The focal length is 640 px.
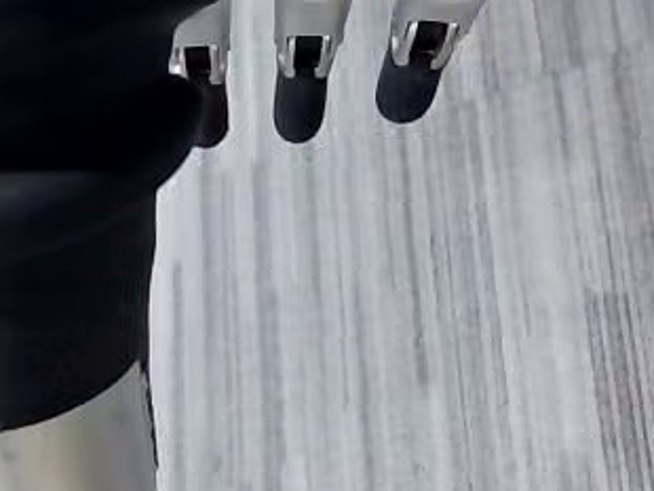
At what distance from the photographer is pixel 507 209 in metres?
0.656

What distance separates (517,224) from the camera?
0.646 meters

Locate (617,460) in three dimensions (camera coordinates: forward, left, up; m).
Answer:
(0.570, -0.232, -0.177)

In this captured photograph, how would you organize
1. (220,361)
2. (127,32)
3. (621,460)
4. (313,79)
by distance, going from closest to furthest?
1. (127,32)
2. (313,79)
3. (621,460)
4. (220,361)

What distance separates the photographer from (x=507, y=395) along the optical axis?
0.632 m

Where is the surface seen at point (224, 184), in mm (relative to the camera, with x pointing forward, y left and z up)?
(904, 146, 88)

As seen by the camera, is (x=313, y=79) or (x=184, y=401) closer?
(x=313, y=79)

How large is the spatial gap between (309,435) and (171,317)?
29.2 centimetres

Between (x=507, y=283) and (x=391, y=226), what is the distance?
14.3 cm

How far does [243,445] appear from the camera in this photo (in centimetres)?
81.0

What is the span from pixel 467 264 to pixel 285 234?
0.806 ft

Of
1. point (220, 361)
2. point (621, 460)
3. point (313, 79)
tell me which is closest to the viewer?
point (313, 79)

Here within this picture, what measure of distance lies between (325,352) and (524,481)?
0.812ft

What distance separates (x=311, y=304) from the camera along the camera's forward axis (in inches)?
30.83

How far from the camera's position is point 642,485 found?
21.94 inches

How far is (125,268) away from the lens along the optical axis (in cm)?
6.1

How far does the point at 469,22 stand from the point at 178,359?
0.809 metres

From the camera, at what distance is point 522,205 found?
0.648 metres

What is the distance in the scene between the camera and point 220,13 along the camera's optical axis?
0.132 meters

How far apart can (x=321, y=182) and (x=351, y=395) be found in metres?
0.259

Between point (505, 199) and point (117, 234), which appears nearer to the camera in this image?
point (117, 234)

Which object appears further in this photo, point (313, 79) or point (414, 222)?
point (414, 222)

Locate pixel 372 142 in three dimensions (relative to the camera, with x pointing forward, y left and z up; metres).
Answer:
(0.765, -0.050, 0.120)
